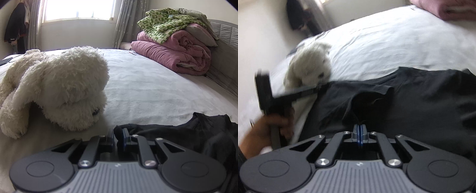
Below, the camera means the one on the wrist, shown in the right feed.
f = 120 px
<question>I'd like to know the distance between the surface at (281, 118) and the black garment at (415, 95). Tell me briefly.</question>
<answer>Around 276 millimetres, point to point.</answer>
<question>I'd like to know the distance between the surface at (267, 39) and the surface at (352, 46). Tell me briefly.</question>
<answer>Around 1875 millimetres, point to point.</answer>
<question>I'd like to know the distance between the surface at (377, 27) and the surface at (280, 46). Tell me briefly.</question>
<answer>Around 1890 millimetres, point to point.</answer>
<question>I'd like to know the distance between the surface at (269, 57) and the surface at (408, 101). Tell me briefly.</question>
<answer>Around 2091 millimetres, point to point.</answer>
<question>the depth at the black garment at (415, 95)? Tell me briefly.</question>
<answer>Somewhere near 196 millimetres.</answer>
